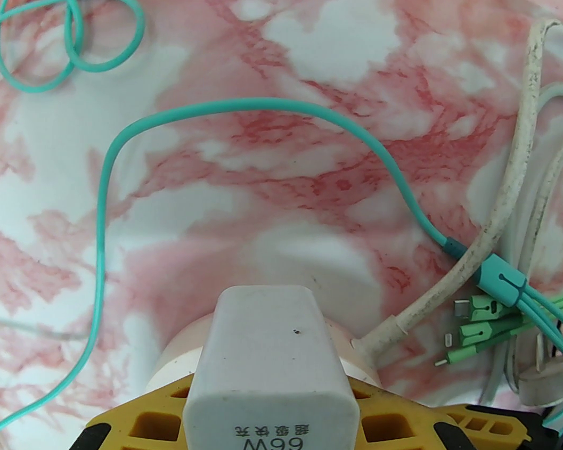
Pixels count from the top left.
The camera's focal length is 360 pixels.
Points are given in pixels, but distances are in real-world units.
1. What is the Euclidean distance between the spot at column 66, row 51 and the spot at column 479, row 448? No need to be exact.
around 23 cm
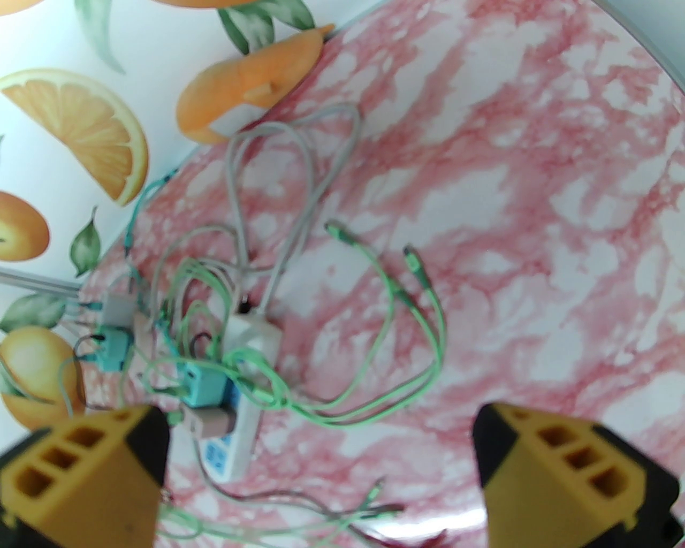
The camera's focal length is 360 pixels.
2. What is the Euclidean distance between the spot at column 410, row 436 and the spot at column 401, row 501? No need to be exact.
around 6 cm
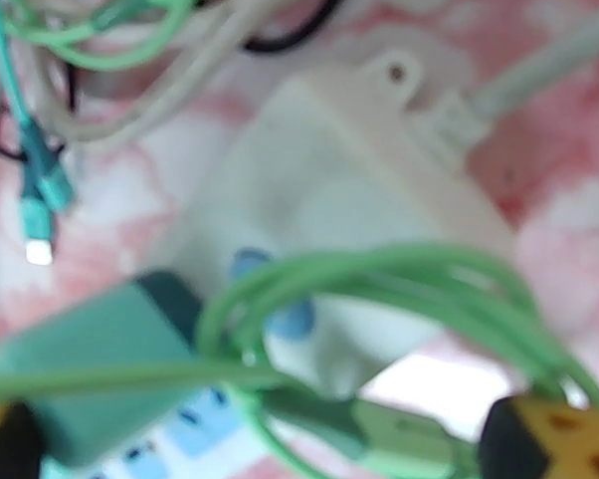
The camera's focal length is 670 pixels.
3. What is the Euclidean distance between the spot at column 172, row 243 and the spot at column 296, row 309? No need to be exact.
around 3 cm
